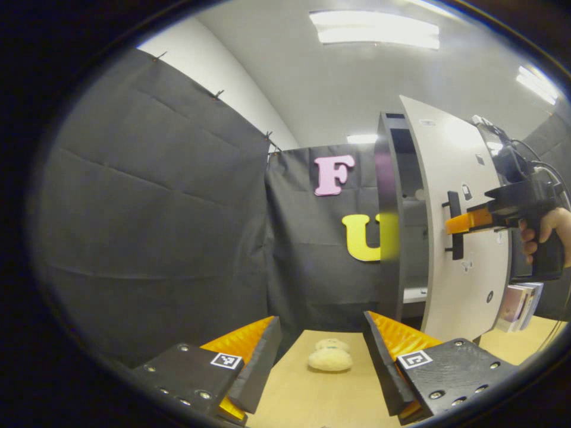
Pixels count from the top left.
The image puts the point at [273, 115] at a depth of 89.6 inches.
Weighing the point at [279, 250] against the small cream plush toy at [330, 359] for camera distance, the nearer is the small cream plush toy at [330, 359].
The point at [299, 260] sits 42.1 inches from the camera.
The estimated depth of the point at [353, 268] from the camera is 38.0 inches.
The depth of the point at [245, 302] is 35.3 inches.
